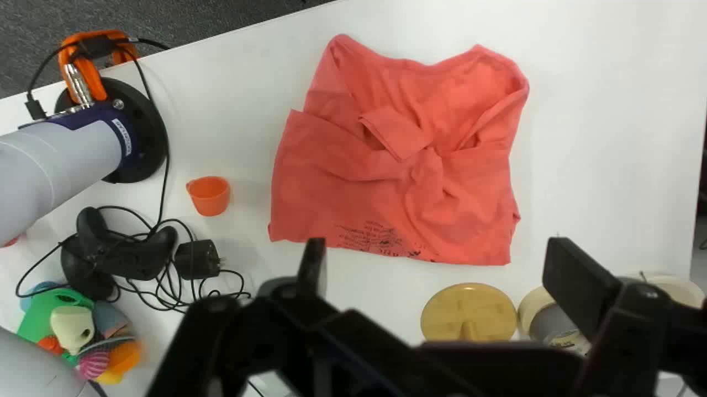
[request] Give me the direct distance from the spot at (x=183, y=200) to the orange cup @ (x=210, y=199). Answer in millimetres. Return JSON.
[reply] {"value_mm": 92}
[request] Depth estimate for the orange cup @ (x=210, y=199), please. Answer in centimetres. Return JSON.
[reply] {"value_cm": 59.5}
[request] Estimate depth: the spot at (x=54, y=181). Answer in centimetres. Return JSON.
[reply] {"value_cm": 44.1}
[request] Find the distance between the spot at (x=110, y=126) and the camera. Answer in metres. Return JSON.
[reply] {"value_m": 0.544}
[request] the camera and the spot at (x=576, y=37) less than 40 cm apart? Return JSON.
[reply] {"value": false}
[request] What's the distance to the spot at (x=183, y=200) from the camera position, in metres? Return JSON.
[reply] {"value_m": 0.659}
